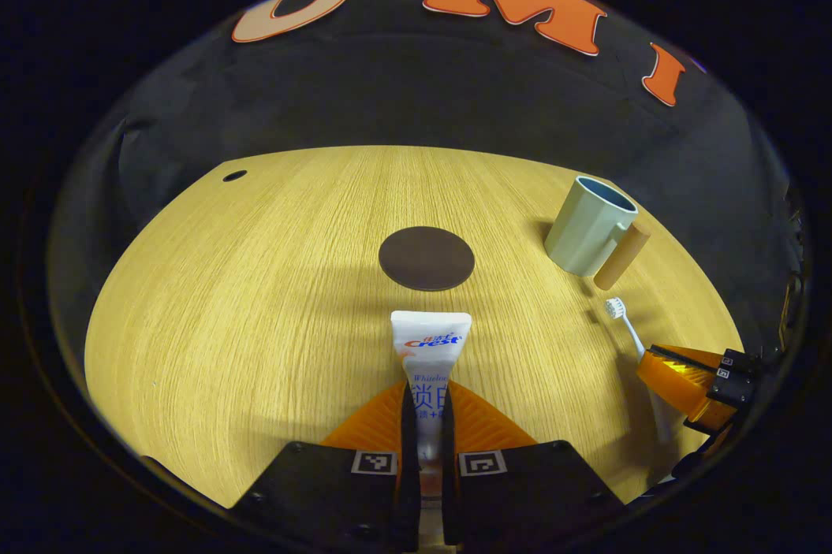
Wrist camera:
From the image, the width of the dark round coaster is estimated at 9.7 cm.
The range from the camera to the white toothbrush is 18.7 cm.
The camera is separated from the cup by 21.9 cm.
